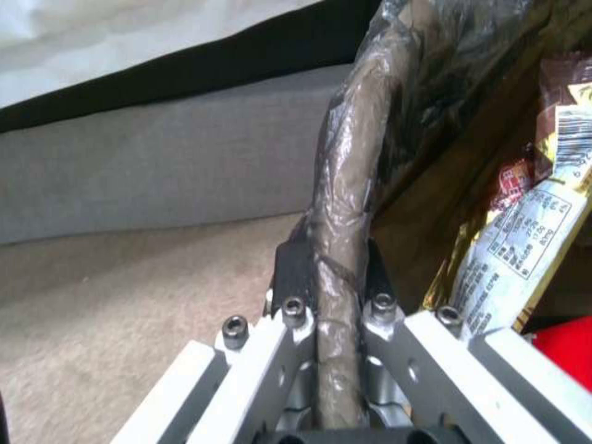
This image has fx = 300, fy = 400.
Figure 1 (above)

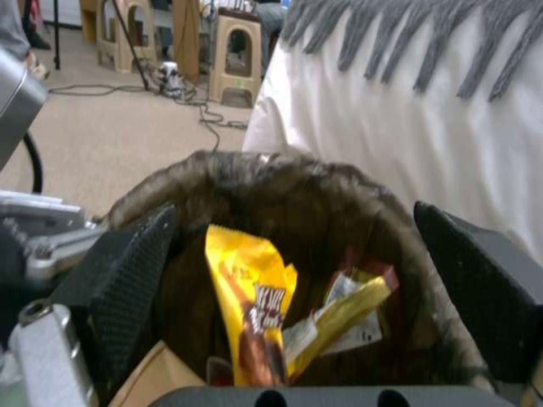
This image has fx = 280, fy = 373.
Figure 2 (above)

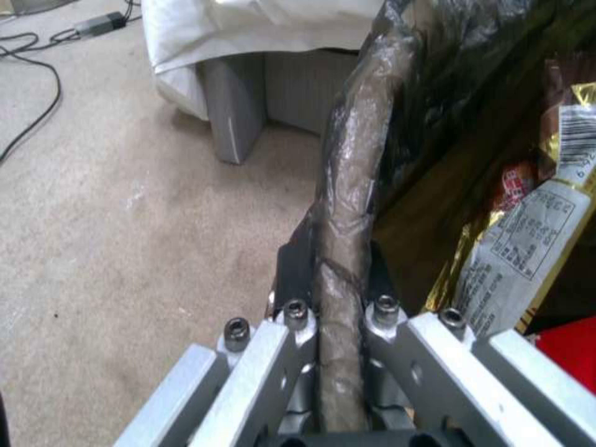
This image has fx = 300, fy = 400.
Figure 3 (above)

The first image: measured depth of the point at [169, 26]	310 mm
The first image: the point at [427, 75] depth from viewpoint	140 mm
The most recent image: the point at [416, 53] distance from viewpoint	135 mm
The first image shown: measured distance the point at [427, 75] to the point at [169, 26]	275 mm
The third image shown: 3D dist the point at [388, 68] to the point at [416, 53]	18 mm
